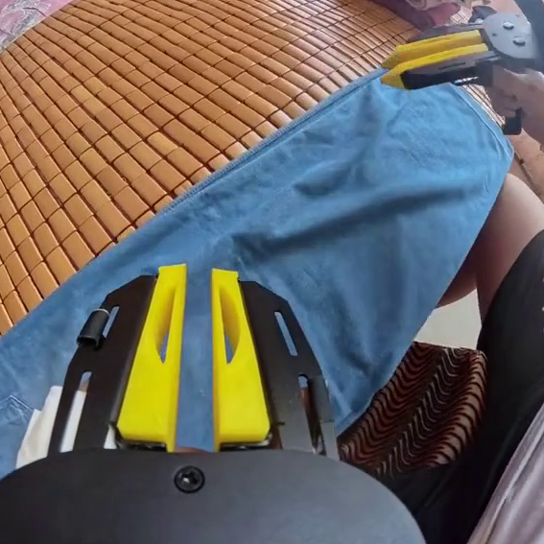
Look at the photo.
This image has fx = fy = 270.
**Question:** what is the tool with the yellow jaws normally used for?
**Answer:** gripping and picking things up

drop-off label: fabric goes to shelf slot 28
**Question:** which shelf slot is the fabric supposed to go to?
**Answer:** slot 28

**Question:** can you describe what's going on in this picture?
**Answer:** a blue piece of fabric, maybe a garment, is spread over a brown tiled mat. a black gripper with yellow jaws is in the foreground, and a hand holds a similar one at the top right. part of a person's leg and some dark patterned fabric show on the right.

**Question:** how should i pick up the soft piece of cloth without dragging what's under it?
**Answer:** pinch an edge and lift gently

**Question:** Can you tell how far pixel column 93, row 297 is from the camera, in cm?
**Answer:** Approximately 22.8 cm.

